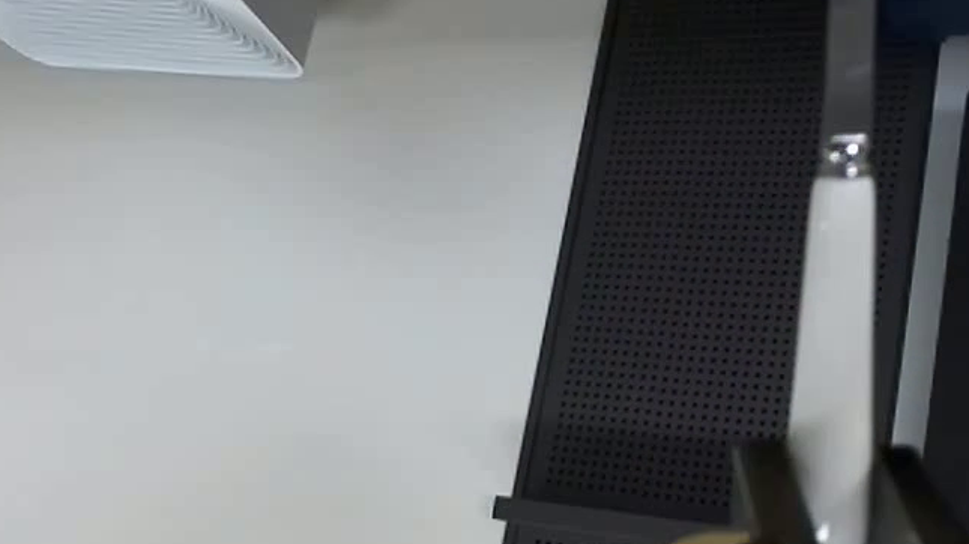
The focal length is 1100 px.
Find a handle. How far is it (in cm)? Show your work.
Pixel: (833, 421)
Edge pixels: (794, 372), (871, 373)
Apparent span = √((871 - 794)² + (373 - 372)²) = 77 px
Actual span ≈ 1.1 cm
Depth = focal length · actual span / apparent span = 1100 · 1.1 / 77 = 15.7 cm
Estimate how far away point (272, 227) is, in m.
1.192
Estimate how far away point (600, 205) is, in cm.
103.0
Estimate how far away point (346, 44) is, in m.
1.203
